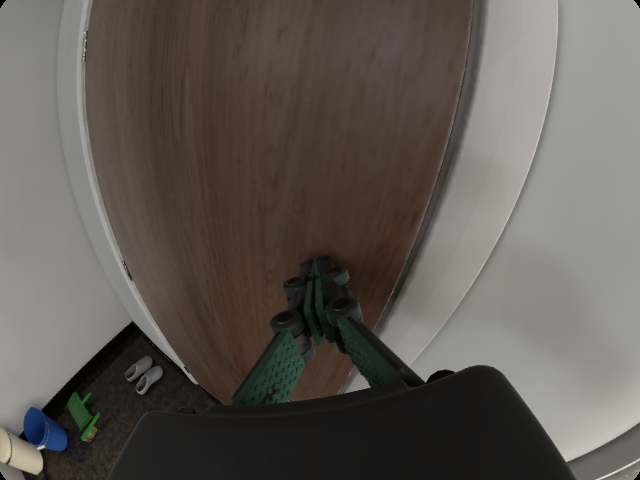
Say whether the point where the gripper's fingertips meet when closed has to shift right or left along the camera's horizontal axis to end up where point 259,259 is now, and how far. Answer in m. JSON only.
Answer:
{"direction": "left", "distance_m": 0.058}

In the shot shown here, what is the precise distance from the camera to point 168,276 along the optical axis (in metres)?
0.401

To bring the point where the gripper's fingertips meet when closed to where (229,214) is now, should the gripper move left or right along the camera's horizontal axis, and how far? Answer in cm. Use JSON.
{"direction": "left", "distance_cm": 8.6}

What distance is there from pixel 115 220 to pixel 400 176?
2.298 ft

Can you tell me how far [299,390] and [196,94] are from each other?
1.461 ft

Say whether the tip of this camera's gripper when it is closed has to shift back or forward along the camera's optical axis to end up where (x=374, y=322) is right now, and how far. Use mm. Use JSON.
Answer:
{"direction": "forward", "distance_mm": 26}

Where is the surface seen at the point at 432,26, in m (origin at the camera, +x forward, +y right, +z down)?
(0.078, 0.058, -0.110)

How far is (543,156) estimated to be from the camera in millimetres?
103

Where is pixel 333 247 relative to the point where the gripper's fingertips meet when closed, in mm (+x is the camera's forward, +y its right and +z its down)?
(8, 11, -24)

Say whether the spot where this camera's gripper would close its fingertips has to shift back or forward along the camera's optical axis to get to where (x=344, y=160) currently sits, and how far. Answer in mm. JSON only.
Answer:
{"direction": "back", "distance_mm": 28}

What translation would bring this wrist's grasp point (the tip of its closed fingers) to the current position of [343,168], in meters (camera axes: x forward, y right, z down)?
(-0.025, 0.015, -0.074)

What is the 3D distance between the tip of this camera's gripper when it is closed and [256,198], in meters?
0.085

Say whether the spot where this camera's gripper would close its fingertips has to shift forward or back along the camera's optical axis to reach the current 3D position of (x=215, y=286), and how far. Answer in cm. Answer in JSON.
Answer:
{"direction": "forward", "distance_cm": 13.6}

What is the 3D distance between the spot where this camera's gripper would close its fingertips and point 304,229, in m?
0.041

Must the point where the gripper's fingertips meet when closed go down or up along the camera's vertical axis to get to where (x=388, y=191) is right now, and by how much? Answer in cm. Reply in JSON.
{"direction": "up", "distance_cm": 5.8}

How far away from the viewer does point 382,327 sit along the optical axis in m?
0.232

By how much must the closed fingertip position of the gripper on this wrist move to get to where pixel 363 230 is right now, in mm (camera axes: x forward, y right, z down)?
(-10, 30, -36)

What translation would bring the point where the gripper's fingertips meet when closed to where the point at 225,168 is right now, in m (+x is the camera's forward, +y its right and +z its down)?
(0.023, -0.082, -0.092)

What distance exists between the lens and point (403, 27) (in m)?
0.085

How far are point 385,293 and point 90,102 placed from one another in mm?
721
